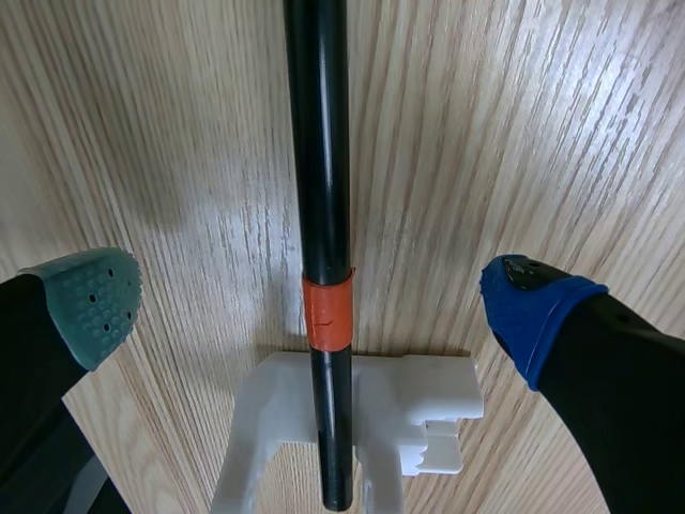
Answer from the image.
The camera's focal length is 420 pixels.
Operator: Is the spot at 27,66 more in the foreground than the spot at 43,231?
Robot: yes
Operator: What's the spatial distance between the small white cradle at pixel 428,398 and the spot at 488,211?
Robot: 6.4 centimeters
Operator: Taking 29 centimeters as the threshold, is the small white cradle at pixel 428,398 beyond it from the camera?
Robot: no
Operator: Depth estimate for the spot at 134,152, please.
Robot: 10.8 centimeters
